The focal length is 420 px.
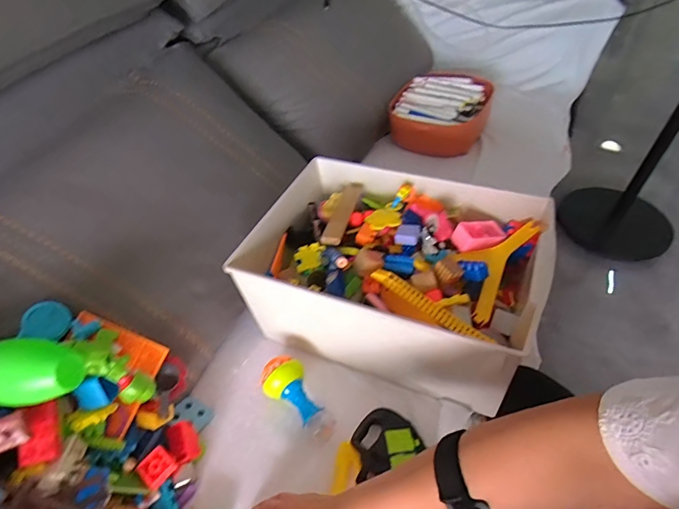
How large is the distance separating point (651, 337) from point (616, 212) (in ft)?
1.616

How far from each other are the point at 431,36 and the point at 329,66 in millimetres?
501

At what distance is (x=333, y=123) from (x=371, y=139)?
0.109 m

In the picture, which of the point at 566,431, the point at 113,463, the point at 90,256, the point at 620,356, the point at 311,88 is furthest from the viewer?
the point at 620,356

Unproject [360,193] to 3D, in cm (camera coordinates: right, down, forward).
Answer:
(3.8, -10.7, 74.4)

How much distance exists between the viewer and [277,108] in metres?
0.980

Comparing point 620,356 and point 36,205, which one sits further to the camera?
point 620,356

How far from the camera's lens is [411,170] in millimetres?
1139

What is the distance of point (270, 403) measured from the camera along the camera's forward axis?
61.9 cm

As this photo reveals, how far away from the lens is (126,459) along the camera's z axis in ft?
1.681

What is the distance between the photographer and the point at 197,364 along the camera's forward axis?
24.38 inches

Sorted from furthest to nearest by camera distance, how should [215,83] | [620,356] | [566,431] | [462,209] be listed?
[620,356], [215,83], [462,209], [566,431]

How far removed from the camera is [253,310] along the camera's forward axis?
65.1 cm

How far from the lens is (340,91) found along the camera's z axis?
1028mm

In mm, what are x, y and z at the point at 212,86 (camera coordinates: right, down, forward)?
(-260, -344, 868)

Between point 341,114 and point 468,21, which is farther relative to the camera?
point 468,21

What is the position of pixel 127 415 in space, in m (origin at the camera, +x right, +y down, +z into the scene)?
(-0.265, 0.201, 0.529)

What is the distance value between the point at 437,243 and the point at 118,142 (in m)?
0.509

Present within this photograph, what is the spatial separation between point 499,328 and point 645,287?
39.87 inches

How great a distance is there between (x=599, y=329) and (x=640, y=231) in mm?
508

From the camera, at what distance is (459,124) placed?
40.04 inches

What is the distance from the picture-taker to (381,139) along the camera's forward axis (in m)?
1.100
